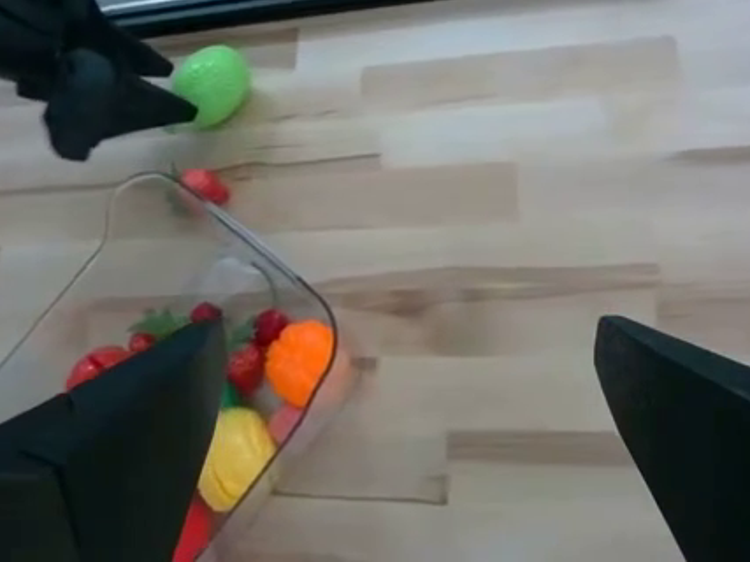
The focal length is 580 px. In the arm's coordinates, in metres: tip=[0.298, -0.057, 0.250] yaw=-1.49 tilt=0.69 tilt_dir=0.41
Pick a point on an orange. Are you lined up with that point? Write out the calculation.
Orange: at (299, 353)
Spot straight below the gripper: (499, 390)
Error right in the image ≈ -0.116 m
Error up in the image ≈ 0.021 m
Image right, in the arm's axes = (cos(yaw), sin(yaw)) = (cos(-1.49), sin(-1.49)) = (0.081, -0.997)
Image up, in the arm's axes = (-sin(yaw), cos(yaw)) = (0.997, 0.081)
Move = error right × image right + error up × image up = -0.116 × (0.081, -0.997) + 0.021 × (0.997, 0.081) = (0.012, 0.117) m
Target = tip + move = (0.298, -0.057) + (0.012, 0.117) = (0.310, 0.060) m
Distance to move = √(0.012² + 0.117²) = 0.118 m
Lined up (within 0.02 m)? 0.118 ≥ 0.02, so no
